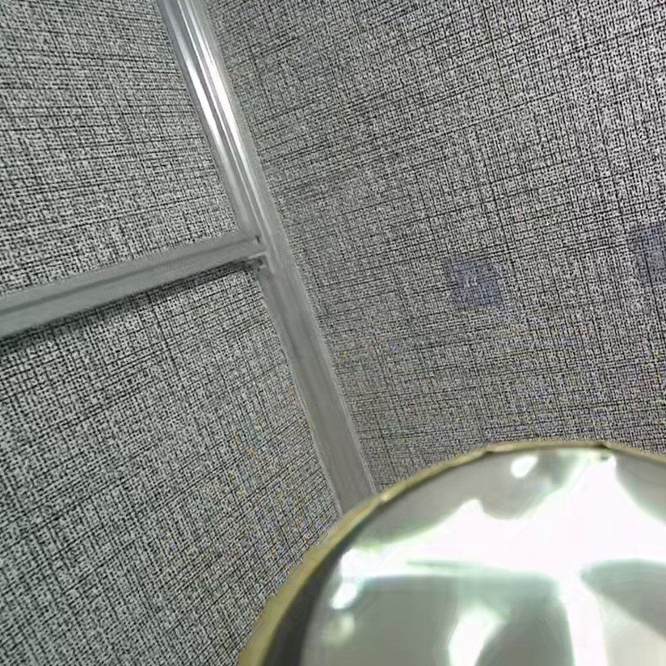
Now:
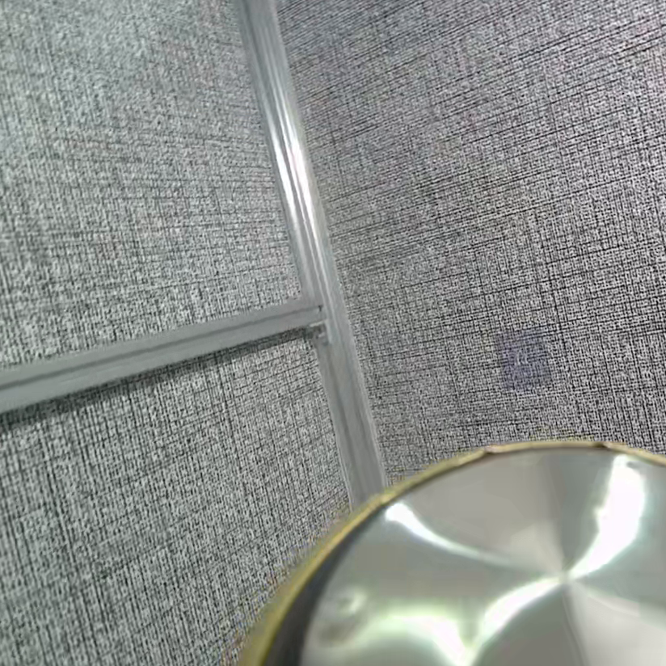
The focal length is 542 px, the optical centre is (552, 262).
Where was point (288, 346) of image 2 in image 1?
[228, 280]
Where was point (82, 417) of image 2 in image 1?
[5, 366]
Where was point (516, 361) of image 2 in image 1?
[466, 283]
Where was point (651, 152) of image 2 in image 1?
[591, 61]
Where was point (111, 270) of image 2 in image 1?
[14, 210]
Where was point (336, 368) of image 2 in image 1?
[282, 299]
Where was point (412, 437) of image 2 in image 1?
[367, 362]
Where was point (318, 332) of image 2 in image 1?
[259, 264]
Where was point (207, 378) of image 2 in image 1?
[141, 318]
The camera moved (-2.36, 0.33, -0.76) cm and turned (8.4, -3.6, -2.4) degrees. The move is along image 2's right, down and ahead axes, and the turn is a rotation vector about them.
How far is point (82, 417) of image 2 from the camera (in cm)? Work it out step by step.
In image 1: (5, 366)
Lens distortion: small, but non-square pixels can throw off triangulation
Depth ≈ 48.5 cm
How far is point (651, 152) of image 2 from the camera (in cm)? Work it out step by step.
In image 1: (591, 61)
Lens distortion: small, but non-square pixels can throw off triangulation
Depth ≈ 57.7 cm
